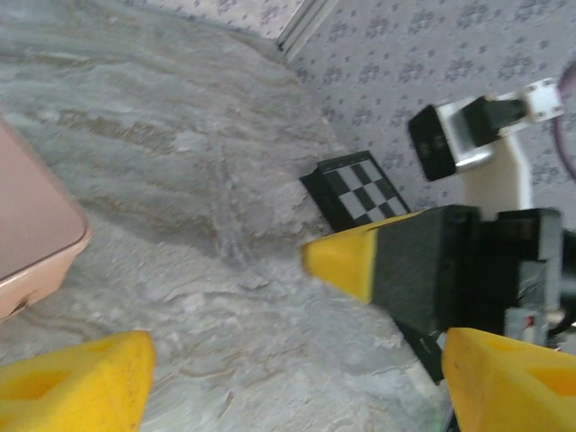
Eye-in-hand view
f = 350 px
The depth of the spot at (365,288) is 164 mm.
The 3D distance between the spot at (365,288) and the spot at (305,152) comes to 450 mm.
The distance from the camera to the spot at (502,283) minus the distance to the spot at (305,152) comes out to -441 mm.
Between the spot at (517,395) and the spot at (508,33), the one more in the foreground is the spot at (517,395).
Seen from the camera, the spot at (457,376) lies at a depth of 85 mm.
